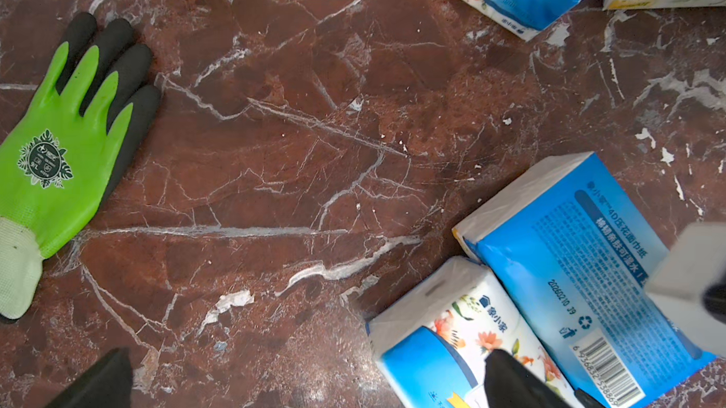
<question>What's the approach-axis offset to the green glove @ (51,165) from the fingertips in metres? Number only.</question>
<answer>0.19</answer>
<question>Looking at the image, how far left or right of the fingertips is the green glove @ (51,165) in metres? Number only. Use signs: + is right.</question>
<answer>-0.21</answer>
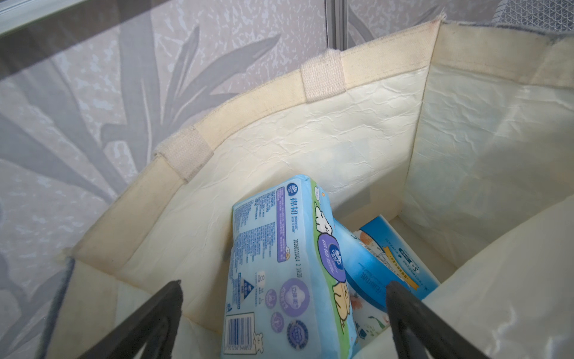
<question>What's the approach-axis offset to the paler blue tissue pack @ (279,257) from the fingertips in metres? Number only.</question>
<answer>0.06</answer>
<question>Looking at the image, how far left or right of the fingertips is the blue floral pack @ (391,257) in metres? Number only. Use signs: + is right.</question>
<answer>+0.14</answer>
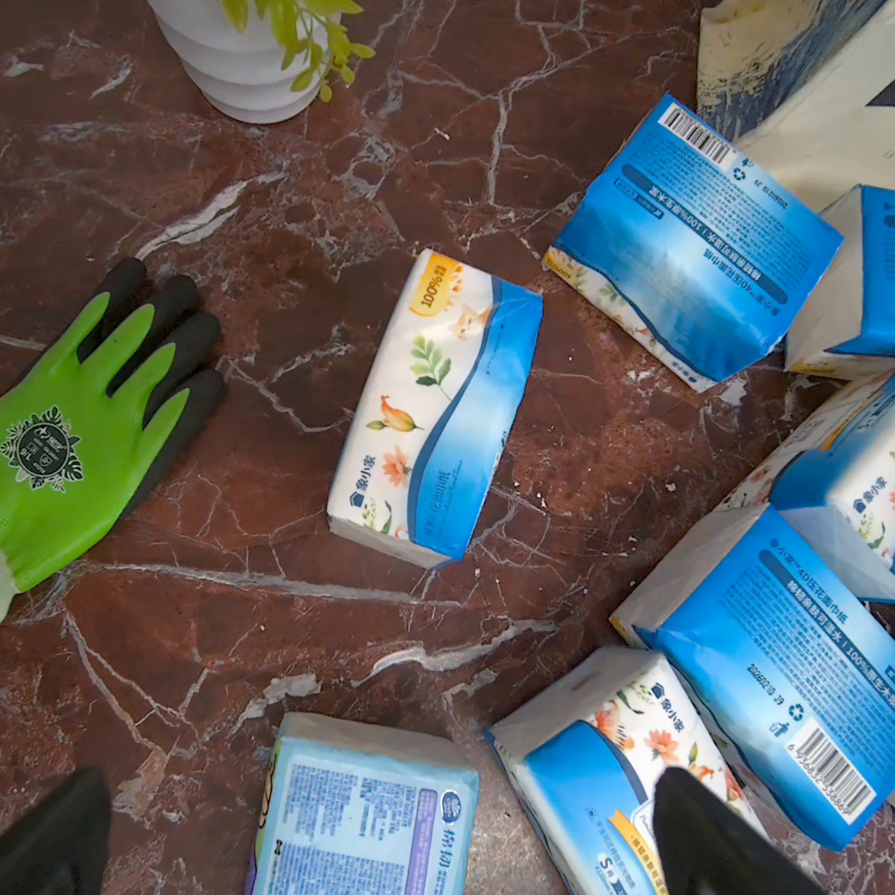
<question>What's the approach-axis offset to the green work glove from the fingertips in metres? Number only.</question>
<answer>0.22</answer>
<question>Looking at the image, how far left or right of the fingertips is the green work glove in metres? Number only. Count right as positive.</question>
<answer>-0.19</answer>
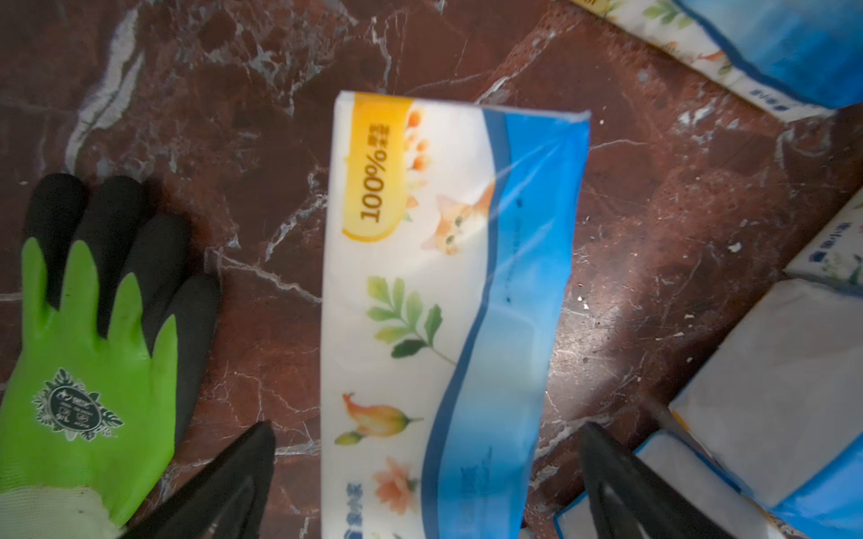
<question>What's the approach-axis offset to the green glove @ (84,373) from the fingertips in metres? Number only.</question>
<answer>0.06</answer>
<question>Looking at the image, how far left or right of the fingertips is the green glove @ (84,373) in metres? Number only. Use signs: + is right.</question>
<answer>-0.19</answer>
